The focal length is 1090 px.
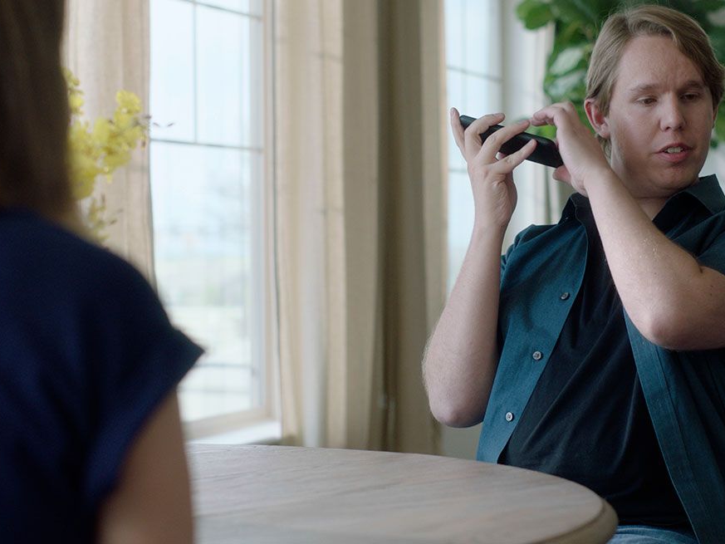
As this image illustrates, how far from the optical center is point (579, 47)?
4648 millimetres

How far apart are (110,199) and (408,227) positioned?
1.45m

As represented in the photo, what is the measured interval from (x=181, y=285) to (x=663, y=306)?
1.88 m

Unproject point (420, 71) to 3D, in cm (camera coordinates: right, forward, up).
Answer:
(20, 380, 70)

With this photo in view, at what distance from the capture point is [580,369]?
1.56m

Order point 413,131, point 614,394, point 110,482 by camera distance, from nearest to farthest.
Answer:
1. point 110,482
2. point 614,394
3. point 413,131

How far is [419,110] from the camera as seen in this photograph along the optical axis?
12.5 ft

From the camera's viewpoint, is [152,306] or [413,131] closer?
[152,306]

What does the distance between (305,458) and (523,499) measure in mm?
374

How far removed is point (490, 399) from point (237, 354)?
1.73 metres

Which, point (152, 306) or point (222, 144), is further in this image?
point (222, 144)

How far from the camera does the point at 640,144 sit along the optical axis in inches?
68.9

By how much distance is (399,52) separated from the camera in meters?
3.69

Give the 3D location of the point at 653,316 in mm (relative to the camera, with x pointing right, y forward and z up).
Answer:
(392, 1446, -60)

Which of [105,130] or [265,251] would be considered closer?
[105,130]

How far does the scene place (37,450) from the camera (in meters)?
0.62

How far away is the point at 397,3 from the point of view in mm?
3691

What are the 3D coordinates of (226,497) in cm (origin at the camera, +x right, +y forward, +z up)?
(-14, 114, -23)

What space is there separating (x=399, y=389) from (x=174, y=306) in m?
0.95

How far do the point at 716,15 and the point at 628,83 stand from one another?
420cm

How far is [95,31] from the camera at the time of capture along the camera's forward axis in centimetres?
245

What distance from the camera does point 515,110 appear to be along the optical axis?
5076mm

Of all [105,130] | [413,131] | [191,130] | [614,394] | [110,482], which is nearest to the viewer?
[110,482]
